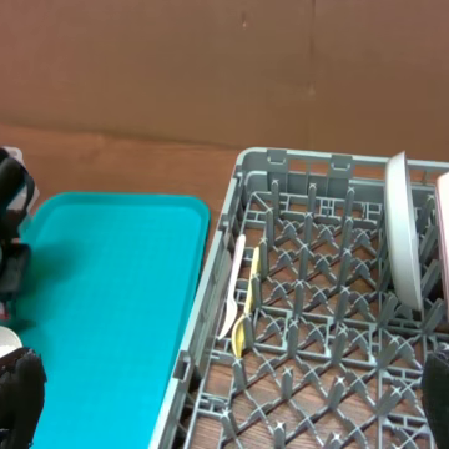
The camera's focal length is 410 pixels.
* **sensor-to-white plate near column 400, row 223 distance:** 39 cm
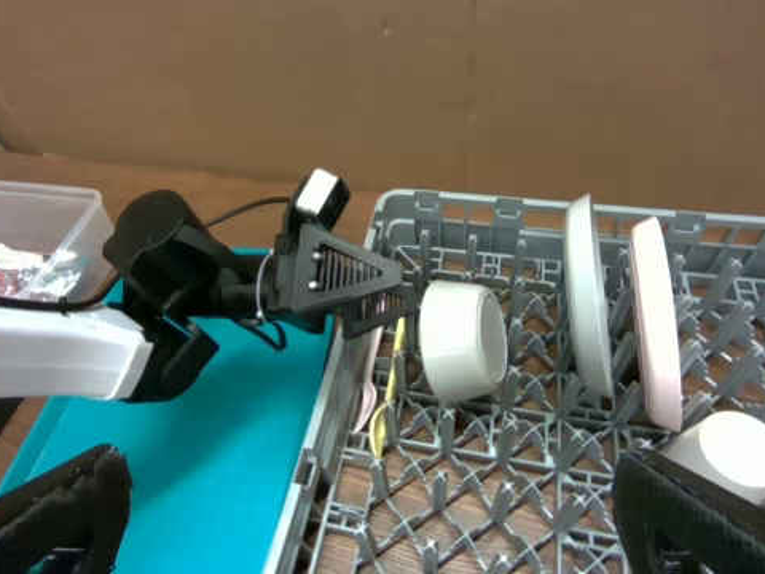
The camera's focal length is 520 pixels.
* **sensor-to-white plate near column 585, row 286 distance:** 39 cm
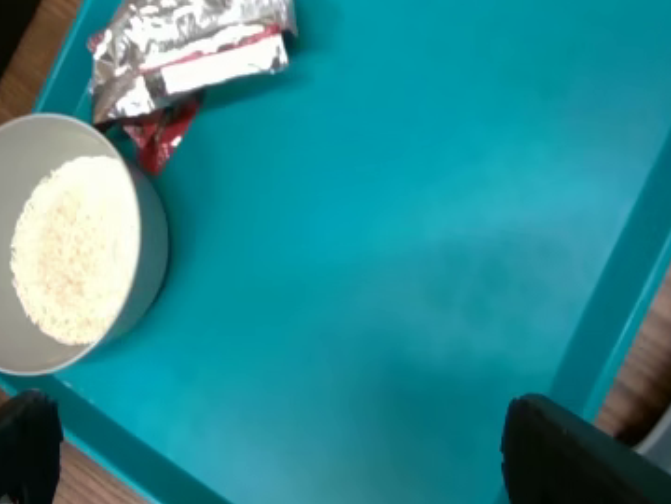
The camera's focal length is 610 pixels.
* **sensor-to-small white bowl near column 38, row 140 distance:** 30 cm
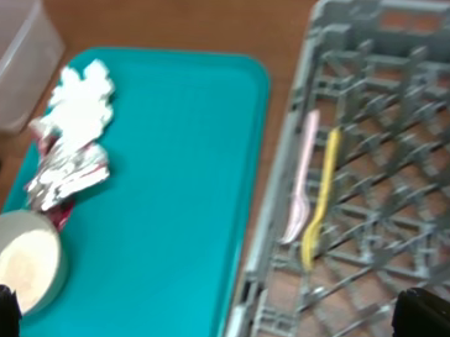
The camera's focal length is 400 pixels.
* **sensor-to-small white bowl near column 17, row 226 distance:** 48 cm
